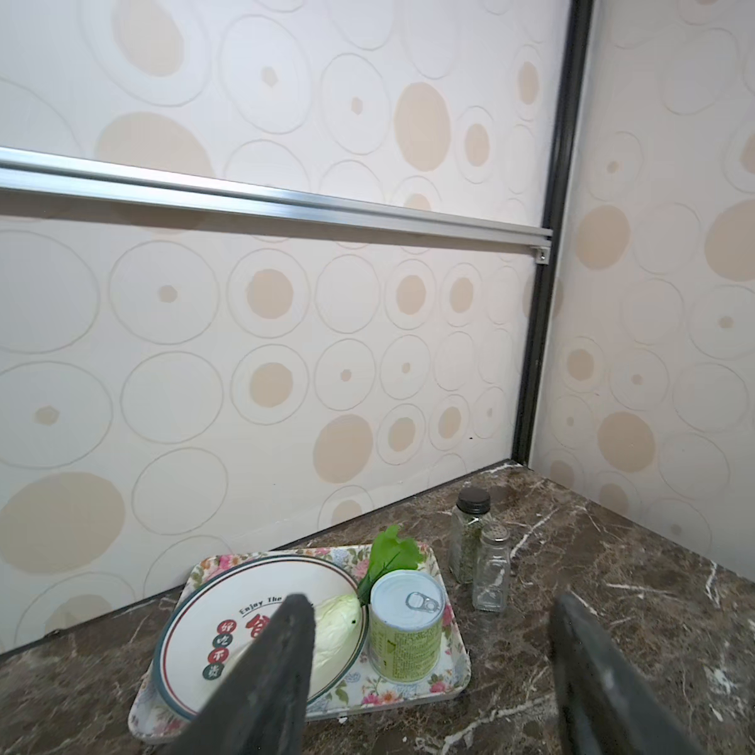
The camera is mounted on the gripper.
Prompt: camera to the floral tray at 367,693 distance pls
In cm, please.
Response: about 39.2 centimeters

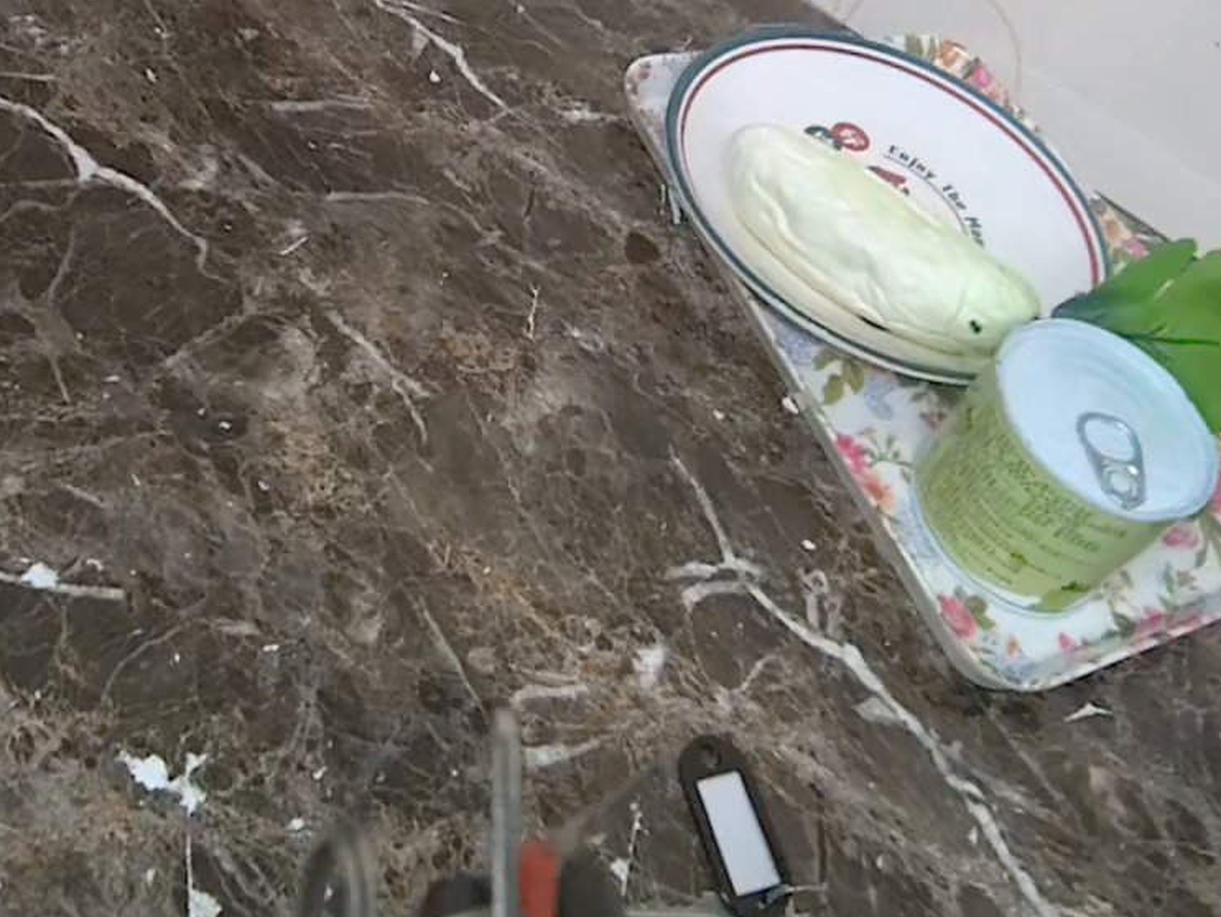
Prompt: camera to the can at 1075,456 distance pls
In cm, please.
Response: about 35.0 centimeters

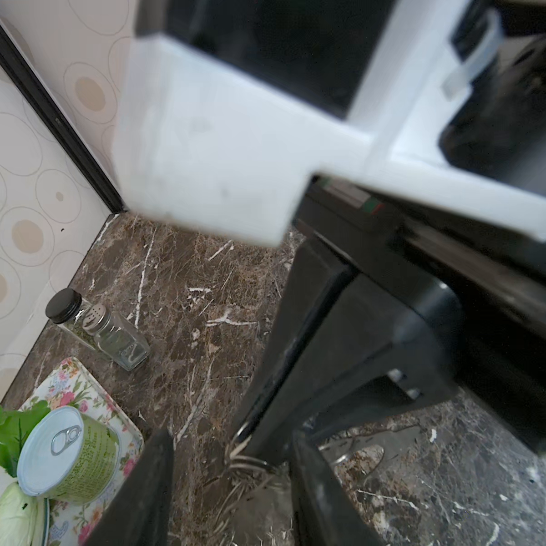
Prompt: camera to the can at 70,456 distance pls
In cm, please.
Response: about 28.8 centimeters

